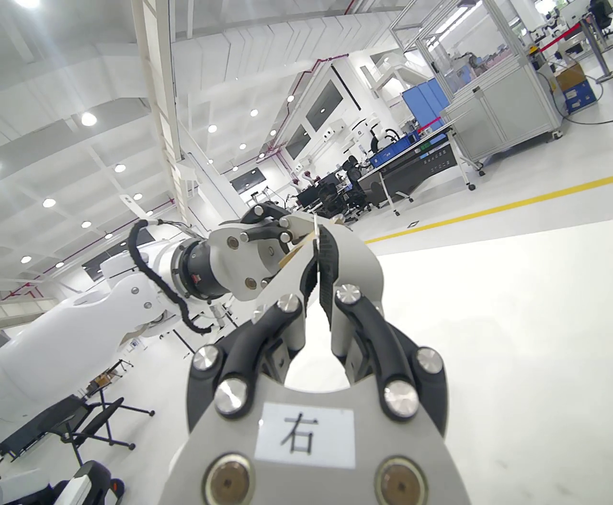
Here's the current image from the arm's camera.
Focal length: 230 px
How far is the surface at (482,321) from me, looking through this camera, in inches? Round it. 10 in
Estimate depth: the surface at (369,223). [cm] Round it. 376 cm
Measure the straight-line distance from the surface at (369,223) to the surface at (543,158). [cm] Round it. 223 cm
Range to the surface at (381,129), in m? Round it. 3.72 m
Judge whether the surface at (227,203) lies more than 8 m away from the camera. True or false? false
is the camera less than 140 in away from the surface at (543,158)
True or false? true
